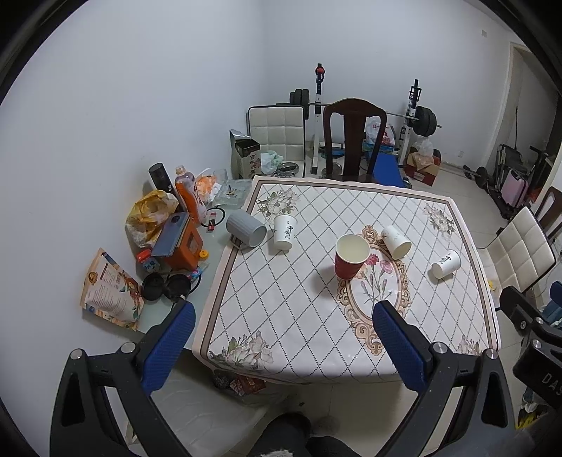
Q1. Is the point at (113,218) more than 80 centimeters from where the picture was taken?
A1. no

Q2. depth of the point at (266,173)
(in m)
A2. about 1.395 meters

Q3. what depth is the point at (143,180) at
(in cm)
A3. about 57.9 centimeters

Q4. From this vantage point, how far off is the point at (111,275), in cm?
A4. about 44.1 centimeters

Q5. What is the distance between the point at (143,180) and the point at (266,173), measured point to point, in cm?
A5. about 91.8 centimeters

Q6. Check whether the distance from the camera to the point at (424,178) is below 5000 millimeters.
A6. yes

